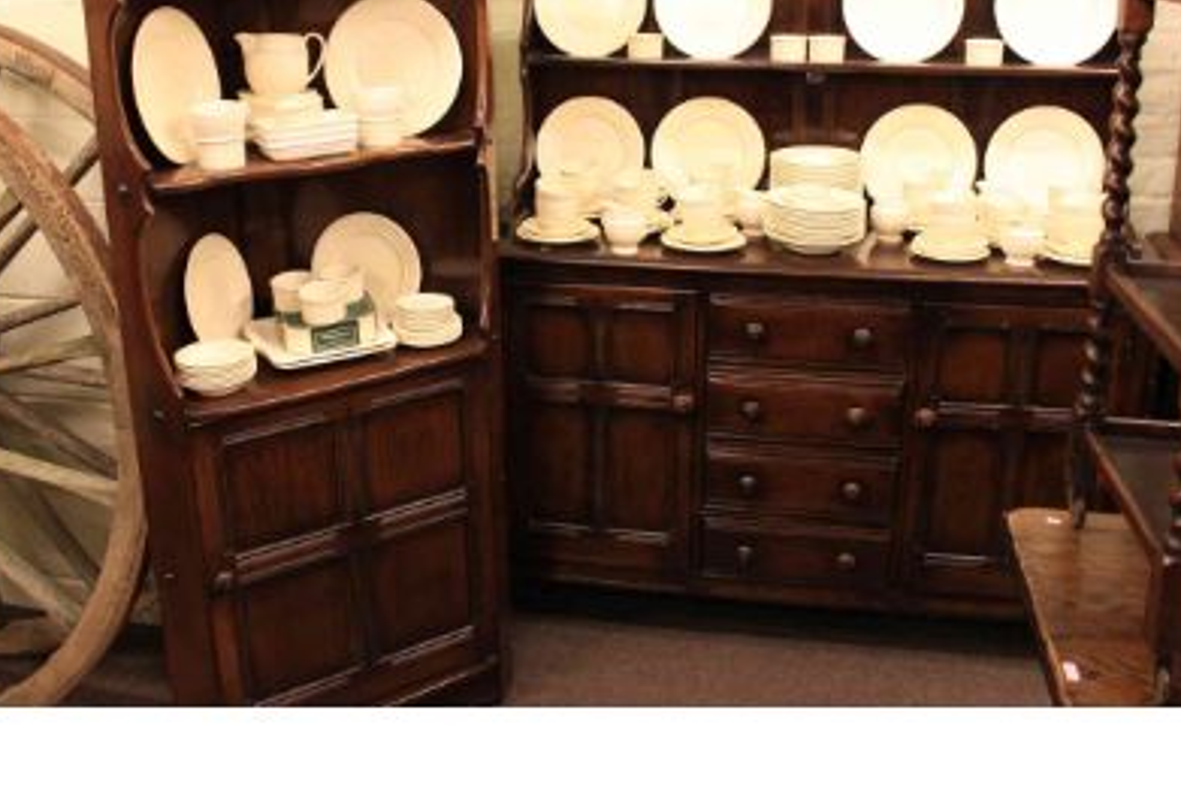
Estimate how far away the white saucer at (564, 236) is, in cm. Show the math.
Endpoints: (515, 230), (601, 232)
Physical span ≈ 21.2 cm
Span in pixels = √((601 - 515)² + (232 - 230)²) = 86 px
Focal length ≈ 1170 px
Distance from the camera = focal length · physical span / span in pixels = 1170 · 21.2 / 86 = 288.4 cm
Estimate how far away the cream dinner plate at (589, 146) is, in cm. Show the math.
Endpoints: (534, 146), (645, 146)
Physical span ≈ 30.8 cm
Span in pixels = 645 - 534 = 111 px
Distance from the camera = focal length · physical span / span in pixels = 1170 · 30.8 / 111 = 324.6 cm
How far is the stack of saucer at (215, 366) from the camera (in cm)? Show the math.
Endpoints: (174, 366), (258, 366)
Physical span ≈ 16.3 cm
Span in pixels = 258 - 174 = 84 px
Distance from the camera = focal length · physical span / span in pixels = 1170 · 16.3 / 84 = 227.0 cm
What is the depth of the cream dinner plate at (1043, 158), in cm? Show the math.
Endpoints: (983, 159), (1105, 159)
Physical span ≈ 31.5 cm
Span in pixels = 1105 - 983 = 122 px
Distance from the camera = focal length · physical span / span in pixels = 1170 · 31.5 / 122 = 302.1 cm
